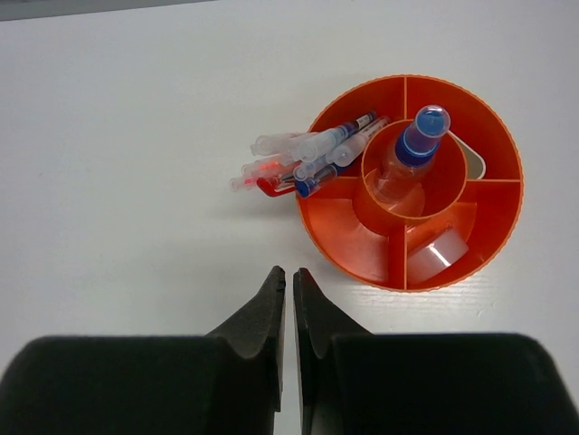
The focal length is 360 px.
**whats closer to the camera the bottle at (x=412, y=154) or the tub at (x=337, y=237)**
bottle

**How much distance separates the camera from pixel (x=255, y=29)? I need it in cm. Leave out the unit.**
36.9

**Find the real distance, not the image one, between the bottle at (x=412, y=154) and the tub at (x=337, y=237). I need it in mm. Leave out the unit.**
117

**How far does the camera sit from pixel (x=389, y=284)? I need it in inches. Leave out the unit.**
10.6

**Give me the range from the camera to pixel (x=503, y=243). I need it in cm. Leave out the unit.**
22.2

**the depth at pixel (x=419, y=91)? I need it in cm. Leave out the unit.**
25.1

